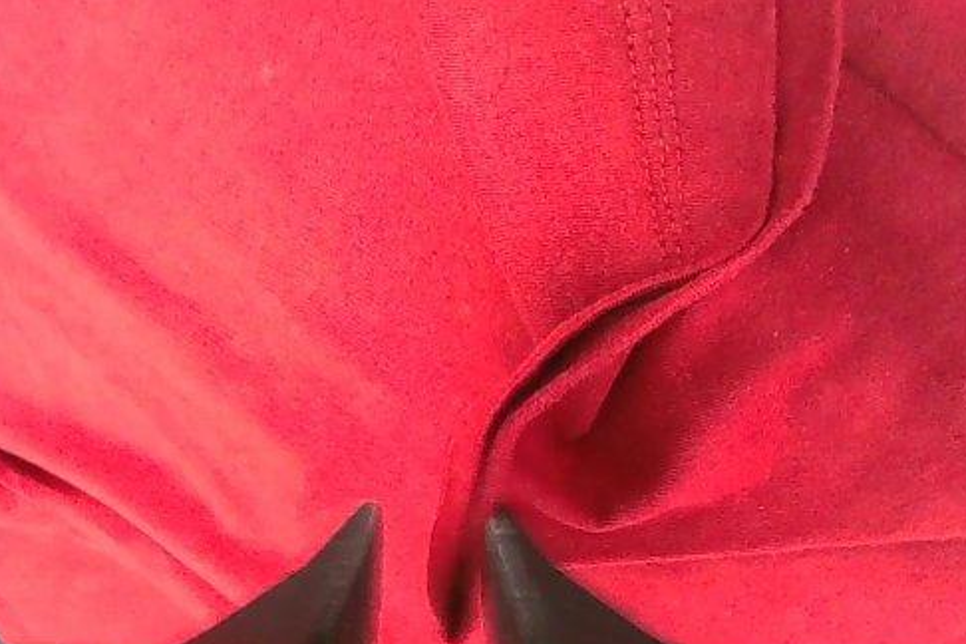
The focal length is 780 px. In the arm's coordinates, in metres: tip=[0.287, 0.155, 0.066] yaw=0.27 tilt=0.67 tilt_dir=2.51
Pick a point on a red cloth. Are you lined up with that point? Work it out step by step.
Red cloth: at (646, 241)
Where the gripper would land if lowered vertically: (449, 501)
Offset right in the image ~ 0.028 m
Offset up in the image ~ 0.049 m
Image right, in the arm's axes = (cos(yaw), sin(yaw)) = (cos(0.27), sin(0.27)) = (0.964, 0.267)
Image up, in the arm's axes = (-sin(yaw), cos(yaw)) = (-0.267, 0.964)
Move = offset right * image right + offset up * image up = 0.028 * (0.964, 0.267) + 0.049 * (-0.267, 0.964) = (0.014, 0.055) m
New position = tip + move = (0.287, 0.155) + (0.014, 0.055) = (0.301, 0.210) m
Distance to move = sqrt(0.014**2 + 0.055**2) = 0.057 m
Lined up (within 0.02 m)? 0.057 >= 0.02, so no
